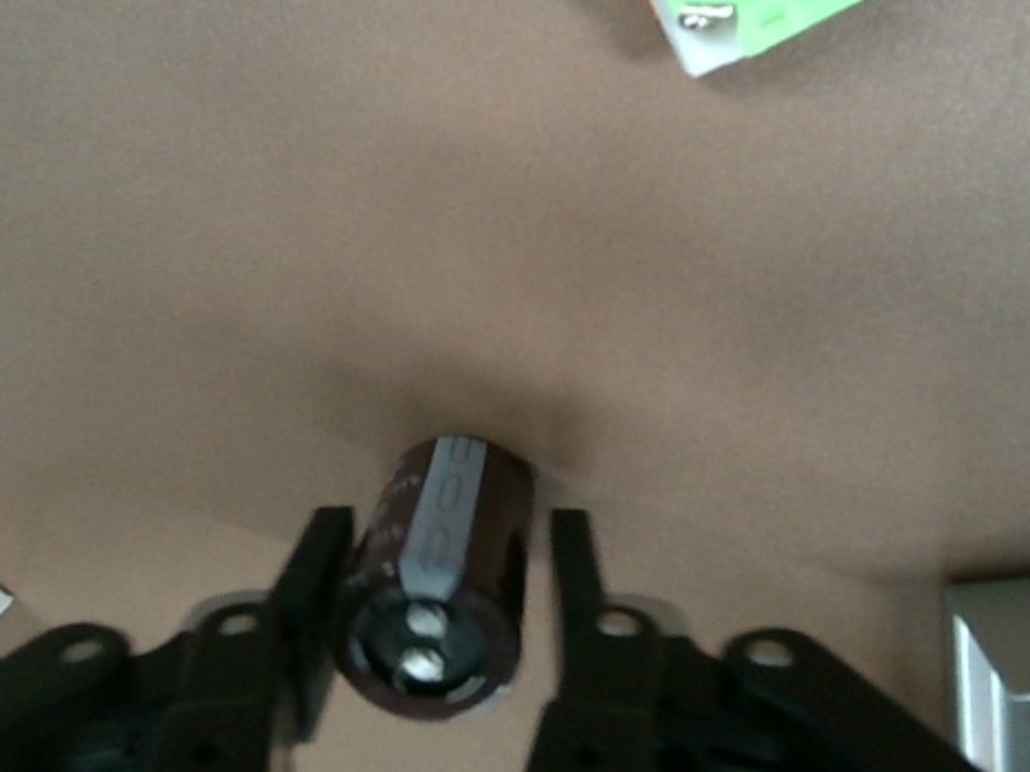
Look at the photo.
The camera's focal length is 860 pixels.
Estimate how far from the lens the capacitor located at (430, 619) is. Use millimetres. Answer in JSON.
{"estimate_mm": 125}
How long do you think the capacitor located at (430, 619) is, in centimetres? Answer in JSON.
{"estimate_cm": 4.8}
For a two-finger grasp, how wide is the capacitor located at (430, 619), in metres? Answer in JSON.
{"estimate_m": 0.027}
